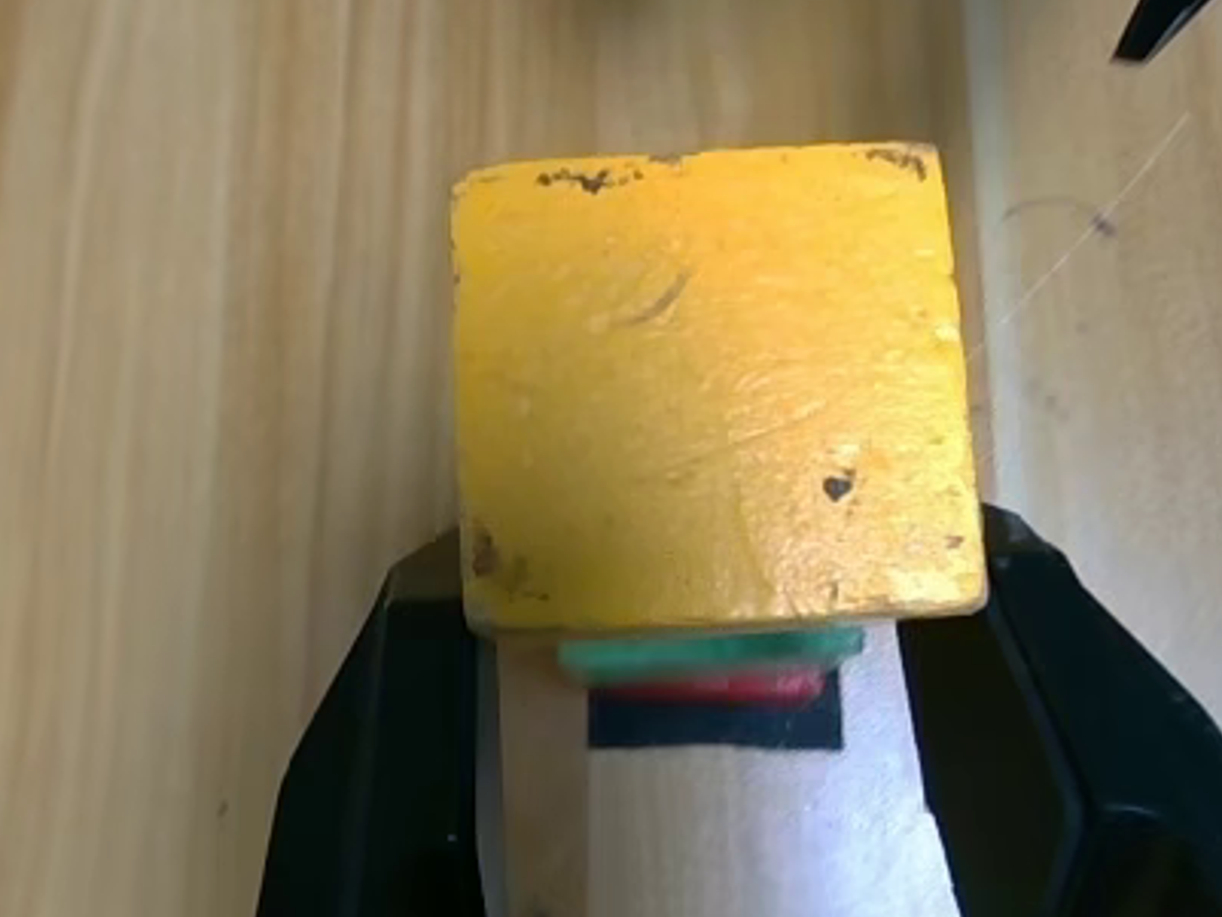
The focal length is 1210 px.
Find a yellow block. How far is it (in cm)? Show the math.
Position in the image: (705, 342)
Edge pixels: (458, 403), (963, 378)
Span in the image = √((963 − 458)² + (403 − 378)²) = 506 px
Actual span ≈ 4.0 cm
Distance from the camera = focal length × actual span / span in the image = 1210 × 4.0 / 506 = 9.6 cm
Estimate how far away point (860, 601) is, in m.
0.09
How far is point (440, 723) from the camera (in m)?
0.09
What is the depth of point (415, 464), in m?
0.26
